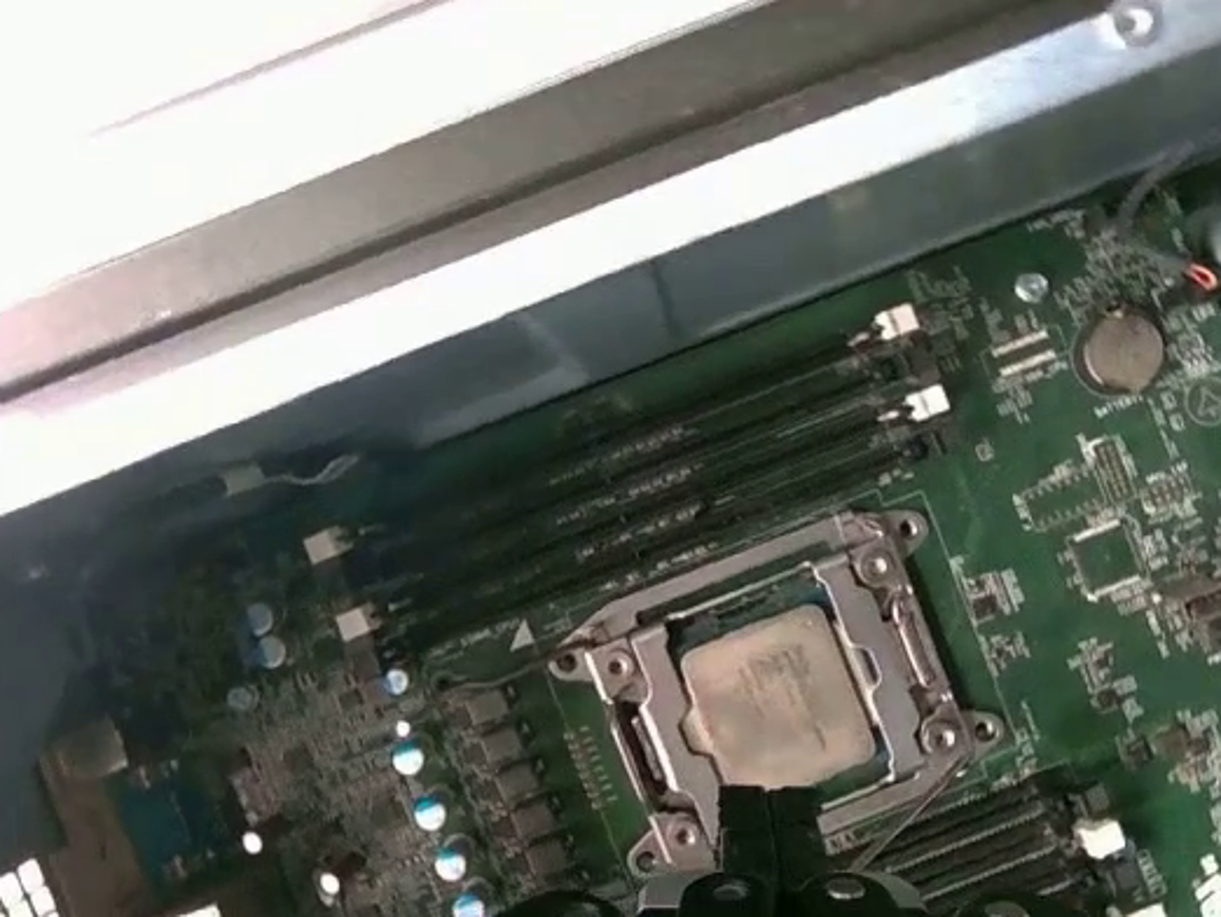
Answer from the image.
> Is the round coin battery at (1116, 347)'s width under 4 cm?
yes
> What is the distance between the camera and the round coin battery at (1116, 347)? No need to be exact.
23 cm
